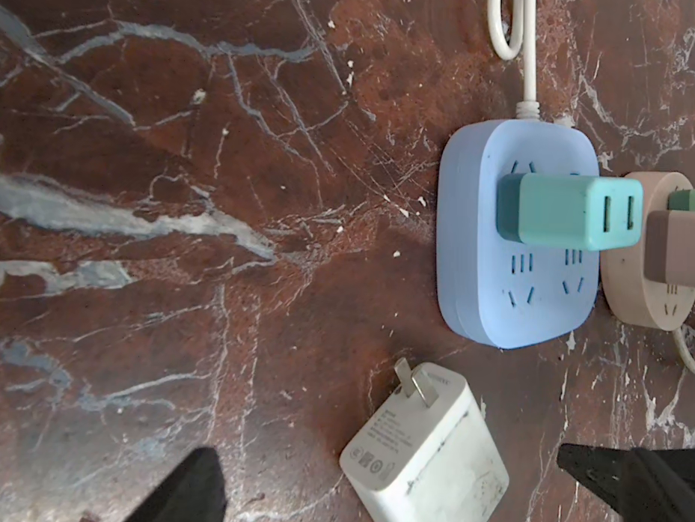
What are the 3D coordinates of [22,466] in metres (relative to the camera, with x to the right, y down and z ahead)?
(-0.085, 0.050, 0.159)

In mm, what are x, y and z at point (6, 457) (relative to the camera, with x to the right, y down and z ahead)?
(-88, 47, 156)

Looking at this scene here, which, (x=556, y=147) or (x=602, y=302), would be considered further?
(x=602, y=302)

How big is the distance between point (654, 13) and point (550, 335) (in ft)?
0.86

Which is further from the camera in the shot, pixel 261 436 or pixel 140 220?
pixel 261 436

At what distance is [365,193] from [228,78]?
67mm

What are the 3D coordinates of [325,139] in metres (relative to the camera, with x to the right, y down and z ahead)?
(-0.008, -0.044, 0.195)

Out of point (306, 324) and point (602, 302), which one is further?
point (602, 302)

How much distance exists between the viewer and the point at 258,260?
0.19 metres

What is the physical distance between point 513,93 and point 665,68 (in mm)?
195

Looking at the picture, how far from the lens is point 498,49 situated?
230mm

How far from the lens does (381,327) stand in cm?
22.1

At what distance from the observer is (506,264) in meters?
0.22

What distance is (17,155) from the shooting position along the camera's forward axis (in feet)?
0.48

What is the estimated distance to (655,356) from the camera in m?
0.37

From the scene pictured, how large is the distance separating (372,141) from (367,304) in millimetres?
63

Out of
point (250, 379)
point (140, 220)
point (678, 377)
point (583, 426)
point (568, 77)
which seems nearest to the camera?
point (140, 220)

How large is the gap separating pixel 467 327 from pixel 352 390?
0.06m

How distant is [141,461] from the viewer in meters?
0.17

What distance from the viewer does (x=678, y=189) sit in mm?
310

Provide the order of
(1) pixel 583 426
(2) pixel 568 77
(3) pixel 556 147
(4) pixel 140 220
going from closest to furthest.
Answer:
(4) pixel 140 220
(3) pixel 556 147
(2) pixel 568 77
(1) pixel 583 426

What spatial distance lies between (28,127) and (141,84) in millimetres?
31

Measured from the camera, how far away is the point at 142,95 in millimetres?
160
